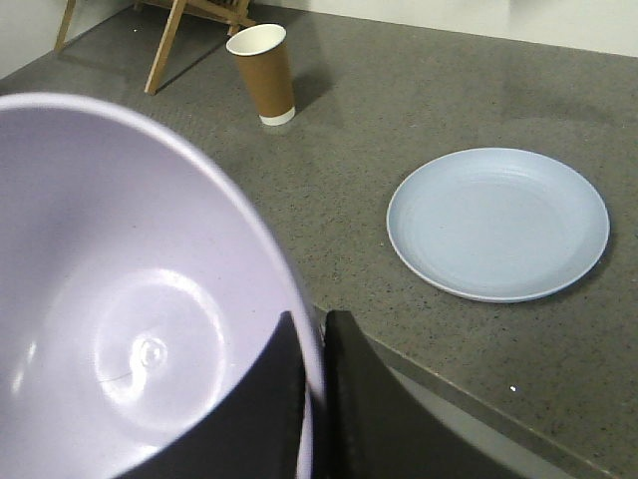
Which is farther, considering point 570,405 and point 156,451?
point 570,405

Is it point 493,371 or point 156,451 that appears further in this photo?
point 493,371

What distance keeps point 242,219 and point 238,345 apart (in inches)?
1.69

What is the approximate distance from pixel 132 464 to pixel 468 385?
346 mm

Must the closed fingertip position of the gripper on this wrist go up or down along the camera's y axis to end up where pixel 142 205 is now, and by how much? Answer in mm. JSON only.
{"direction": "up", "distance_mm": 35}

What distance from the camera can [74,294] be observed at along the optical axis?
0.16 metres

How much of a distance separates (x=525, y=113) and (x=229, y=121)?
44.8 cm

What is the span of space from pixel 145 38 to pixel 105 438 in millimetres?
1138

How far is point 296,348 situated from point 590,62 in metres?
0.79

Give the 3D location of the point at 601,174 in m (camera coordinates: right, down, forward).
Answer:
(0.322, -0.057, 0.570)

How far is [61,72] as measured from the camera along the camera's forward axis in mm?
1086

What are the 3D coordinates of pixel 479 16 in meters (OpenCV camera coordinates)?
(0.265, -0.344, 0.824)

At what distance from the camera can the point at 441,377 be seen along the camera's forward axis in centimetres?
44.3

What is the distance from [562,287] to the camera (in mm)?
446

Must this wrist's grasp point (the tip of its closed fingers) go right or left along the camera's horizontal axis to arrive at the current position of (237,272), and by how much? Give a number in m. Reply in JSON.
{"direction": "left", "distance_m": 0.024}

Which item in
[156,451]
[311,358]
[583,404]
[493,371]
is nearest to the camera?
[311,358]

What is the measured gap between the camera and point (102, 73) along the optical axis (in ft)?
3.41

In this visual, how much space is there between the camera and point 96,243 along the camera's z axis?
156 mm

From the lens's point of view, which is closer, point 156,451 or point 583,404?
point 156,451

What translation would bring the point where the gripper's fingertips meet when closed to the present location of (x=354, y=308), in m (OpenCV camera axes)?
(0.036, 0.058, 0.390)

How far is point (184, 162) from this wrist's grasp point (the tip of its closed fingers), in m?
0.06

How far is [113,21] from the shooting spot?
1238mm

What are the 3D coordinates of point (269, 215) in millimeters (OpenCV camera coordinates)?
(-65, -11, 634)

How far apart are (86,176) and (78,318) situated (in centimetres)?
5.1

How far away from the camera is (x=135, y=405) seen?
15.5cm

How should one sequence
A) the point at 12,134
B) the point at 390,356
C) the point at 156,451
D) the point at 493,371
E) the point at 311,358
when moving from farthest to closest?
the point at 390,356, the point at 493,371, the point at 156,451, the point at 12,134, the point at 311,358

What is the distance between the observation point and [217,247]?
144mm
